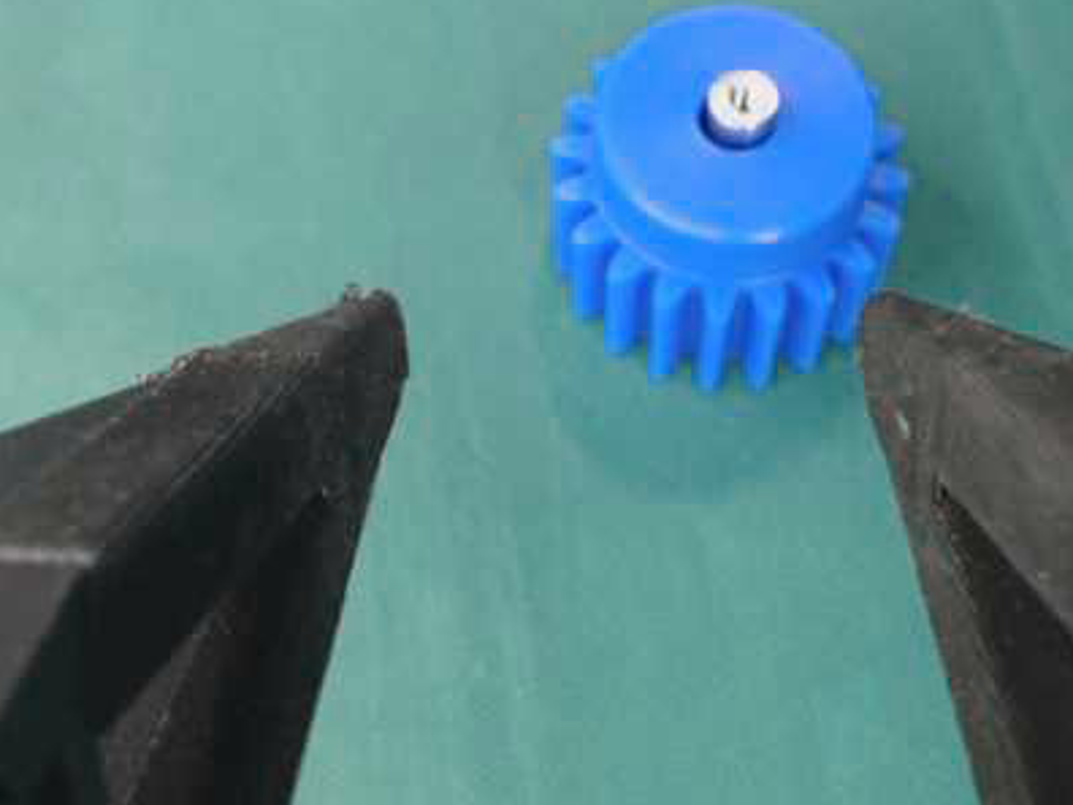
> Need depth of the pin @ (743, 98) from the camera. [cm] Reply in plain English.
The camera is separated from the pin @ (743, 98) by 30.1 centimeters.
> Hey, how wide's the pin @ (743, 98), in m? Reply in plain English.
Side to side, the width of the pin @ (743, 98) is about 0.012 meters.
